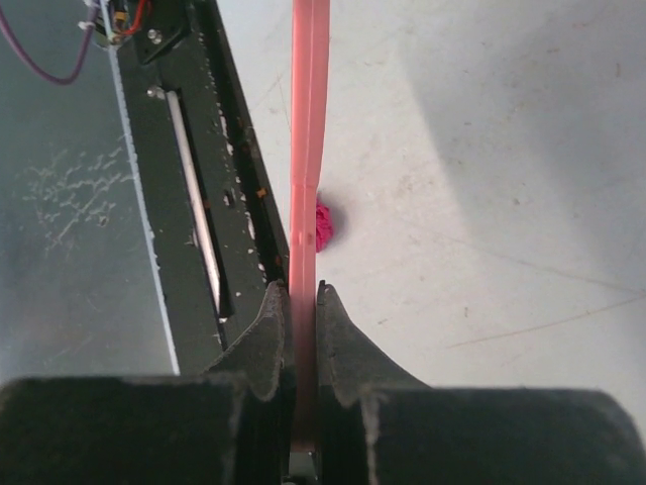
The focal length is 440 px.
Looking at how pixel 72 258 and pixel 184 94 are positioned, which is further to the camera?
pixel 72 258

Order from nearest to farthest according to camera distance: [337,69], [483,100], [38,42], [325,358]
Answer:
[325,358] → [483,100] → [337,69] → [38,42]

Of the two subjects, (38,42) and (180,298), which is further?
(38,42)

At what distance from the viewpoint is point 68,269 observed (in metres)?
0.497

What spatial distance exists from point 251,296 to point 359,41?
0.719 ft

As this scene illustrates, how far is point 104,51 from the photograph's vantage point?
0.485 m

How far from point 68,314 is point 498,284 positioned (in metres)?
0.462

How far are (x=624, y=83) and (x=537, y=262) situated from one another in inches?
4.35

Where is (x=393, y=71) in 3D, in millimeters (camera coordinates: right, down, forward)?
(51, -124, 316)

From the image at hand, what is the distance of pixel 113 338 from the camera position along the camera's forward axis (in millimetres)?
447

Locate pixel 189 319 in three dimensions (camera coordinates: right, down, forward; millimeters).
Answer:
(-122, 71, 394)

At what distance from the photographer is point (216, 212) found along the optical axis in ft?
1.280

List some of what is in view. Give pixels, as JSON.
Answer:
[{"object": "single magenta scrap", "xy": [323, 224]}]

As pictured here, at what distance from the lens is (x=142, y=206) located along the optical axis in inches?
17.14

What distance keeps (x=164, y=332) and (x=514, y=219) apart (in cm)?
32.0

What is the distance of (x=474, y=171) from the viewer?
0.284m

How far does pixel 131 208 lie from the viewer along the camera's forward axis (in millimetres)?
443

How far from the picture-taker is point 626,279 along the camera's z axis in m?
0.242
